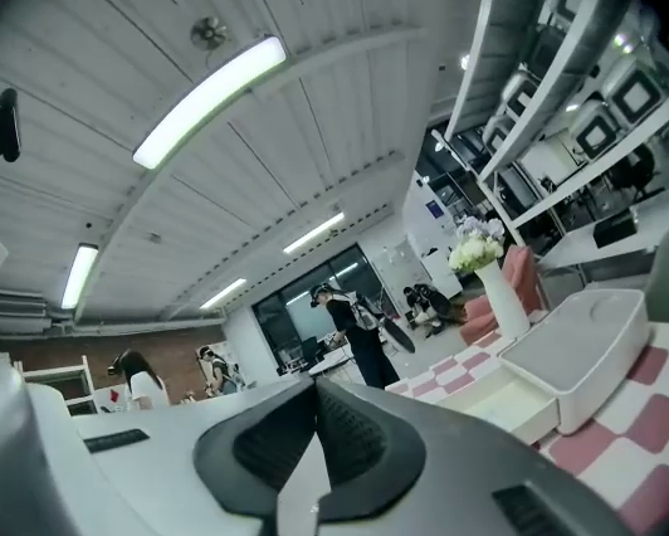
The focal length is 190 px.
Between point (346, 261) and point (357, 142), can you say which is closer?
point (357, 142)

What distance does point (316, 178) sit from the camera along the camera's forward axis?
8.912 ft

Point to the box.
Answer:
(502, 407)

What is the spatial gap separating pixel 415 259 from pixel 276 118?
12.457 feet

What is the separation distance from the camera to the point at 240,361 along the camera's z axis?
4415 millimetres

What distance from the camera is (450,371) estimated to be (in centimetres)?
51.1

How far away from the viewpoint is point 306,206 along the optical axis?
10.316 feet

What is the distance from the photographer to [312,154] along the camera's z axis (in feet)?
7.459

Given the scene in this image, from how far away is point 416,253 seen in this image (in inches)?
169.97

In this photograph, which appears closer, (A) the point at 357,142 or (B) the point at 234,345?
(A) the point at 357,142

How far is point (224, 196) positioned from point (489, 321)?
2.886m

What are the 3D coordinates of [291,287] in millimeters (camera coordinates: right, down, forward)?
(-1106, 493, 4716)

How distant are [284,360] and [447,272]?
4.480m

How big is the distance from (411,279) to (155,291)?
17.476 feet

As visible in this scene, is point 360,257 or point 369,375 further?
point 360,257

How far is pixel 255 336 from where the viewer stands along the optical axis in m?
4.482

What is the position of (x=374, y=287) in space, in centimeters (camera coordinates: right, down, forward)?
(94.3, 45.5, 444.7)

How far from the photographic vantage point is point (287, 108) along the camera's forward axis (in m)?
1.550
